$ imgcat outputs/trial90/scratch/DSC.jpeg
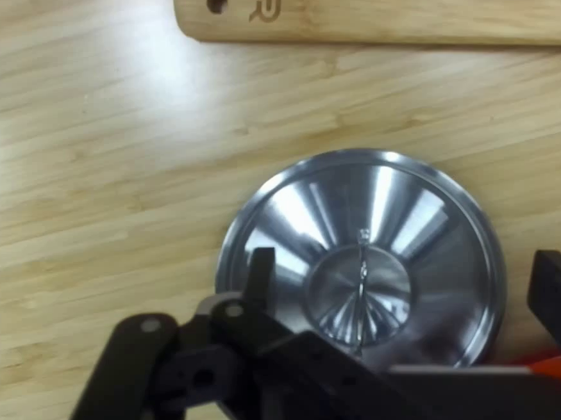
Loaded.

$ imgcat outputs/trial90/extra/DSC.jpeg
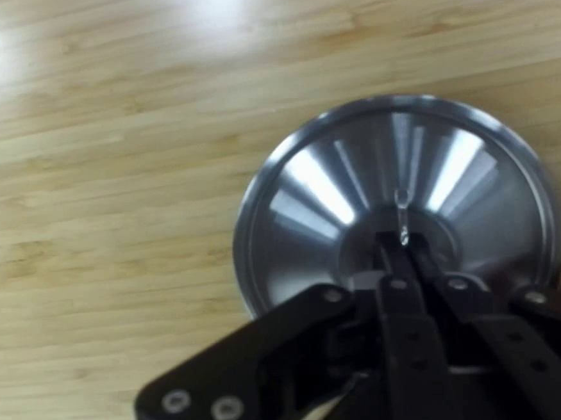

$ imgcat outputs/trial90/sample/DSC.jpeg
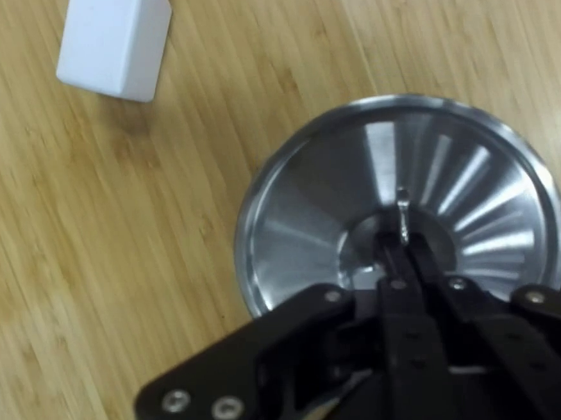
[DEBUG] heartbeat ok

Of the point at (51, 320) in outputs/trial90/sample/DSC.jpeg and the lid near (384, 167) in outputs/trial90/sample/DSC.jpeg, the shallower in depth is the lid near (384, 167) in outputs/trial90/sample/DSC.jpeg.
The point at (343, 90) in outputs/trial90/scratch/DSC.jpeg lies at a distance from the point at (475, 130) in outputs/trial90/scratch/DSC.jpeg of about 2.3 inches.
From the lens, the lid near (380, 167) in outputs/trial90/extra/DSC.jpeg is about 6.6 inches away.
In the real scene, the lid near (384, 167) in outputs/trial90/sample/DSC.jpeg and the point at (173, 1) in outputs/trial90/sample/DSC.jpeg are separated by 6.5 inches, point to point.
